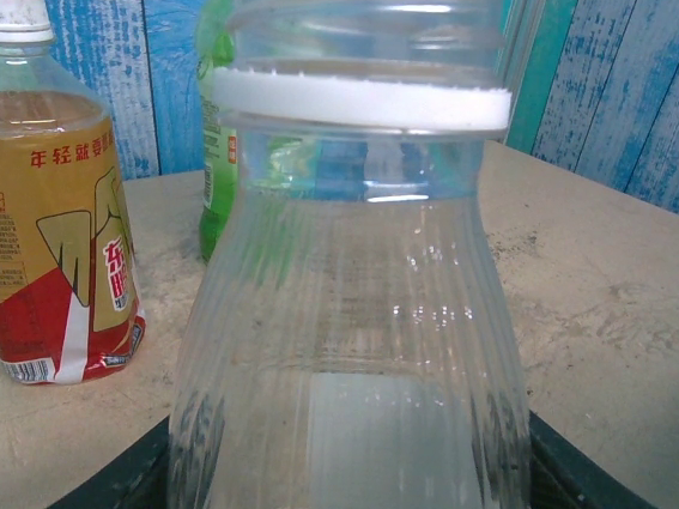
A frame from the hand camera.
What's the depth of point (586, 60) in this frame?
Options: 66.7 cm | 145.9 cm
66.7 cm
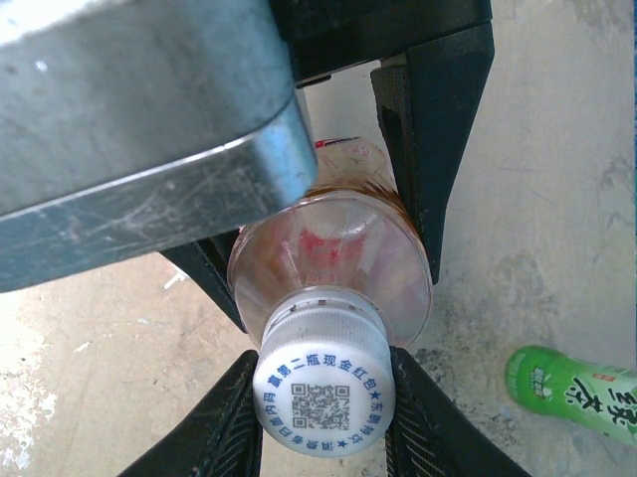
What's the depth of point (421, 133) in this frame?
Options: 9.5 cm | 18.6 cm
9.5 cm
